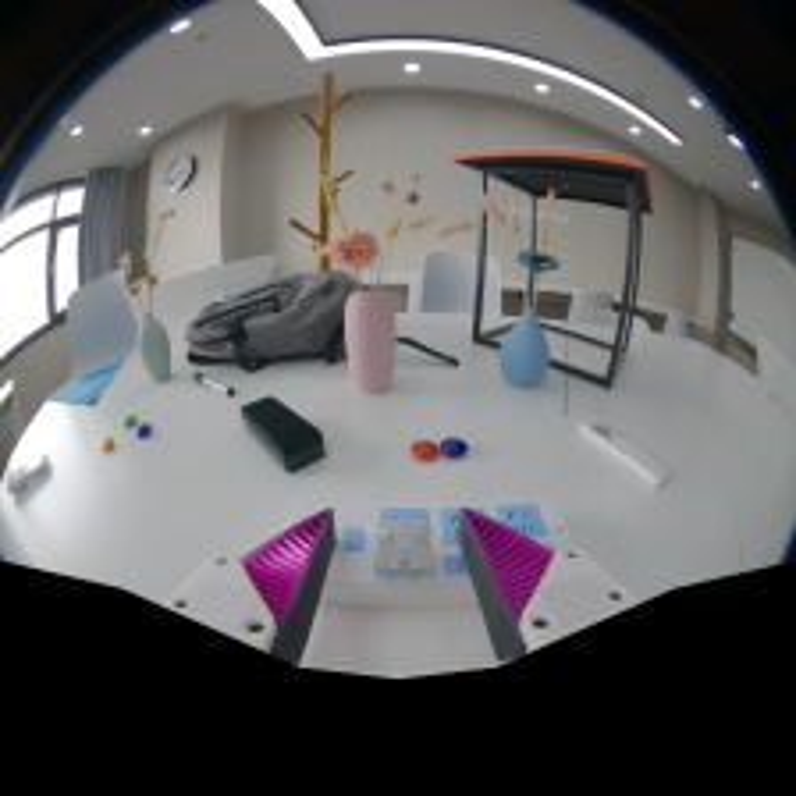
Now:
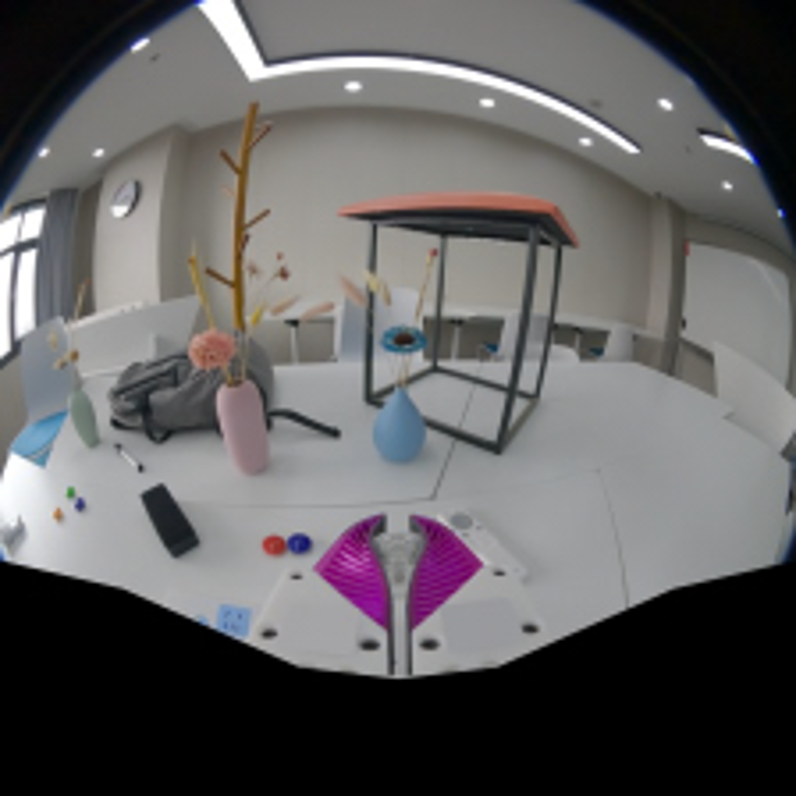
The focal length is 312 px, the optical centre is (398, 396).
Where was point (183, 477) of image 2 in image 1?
[289, 397]
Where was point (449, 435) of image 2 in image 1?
[562, 370]
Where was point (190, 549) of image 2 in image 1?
[312, 462]
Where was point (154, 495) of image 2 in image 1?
[262, 406]
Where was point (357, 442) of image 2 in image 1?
[477, 370]
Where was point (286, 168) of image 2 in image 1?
[349, 144]
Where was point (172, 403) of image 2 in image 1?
[274, 326]
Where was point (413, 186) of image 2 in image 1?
hidden
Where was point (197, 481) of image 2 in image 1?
[309, 399]
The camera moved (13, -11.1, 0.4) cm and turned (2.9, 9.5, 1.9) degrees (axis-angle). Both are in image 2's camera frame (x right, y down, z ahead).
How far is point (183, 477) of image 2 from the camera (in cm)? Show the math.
Match in image 1: (289, 397)
Lens distortion: too large to triangulate
Depth by eye ~ 43.4 cm
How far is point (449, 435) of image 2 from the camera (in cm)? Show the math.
Match in image 1: (562, 370)
Lens distortion: too large to triangulate
Depth by eye ~ 62.8 cm
